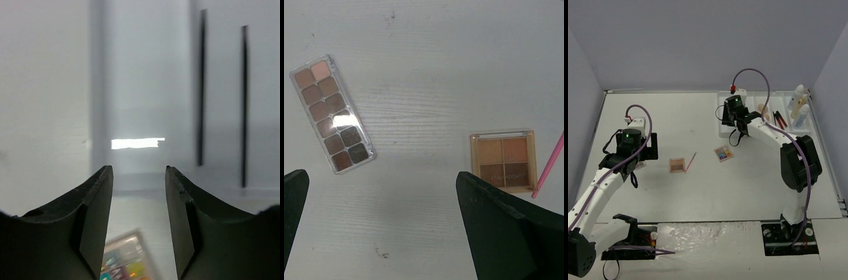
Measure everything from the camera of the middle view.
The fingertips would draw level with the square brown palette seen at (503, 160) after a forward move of 8.2 cm.
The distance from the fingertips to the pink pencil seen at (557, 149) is 22.7 cm.
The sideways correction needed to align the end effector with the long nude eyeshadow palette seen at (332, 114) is 6.2 cm left.
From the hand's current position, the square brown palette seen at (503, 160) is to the right.
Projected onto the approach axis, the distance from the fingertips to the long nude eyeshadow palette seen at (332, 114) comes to 12.9 cm.
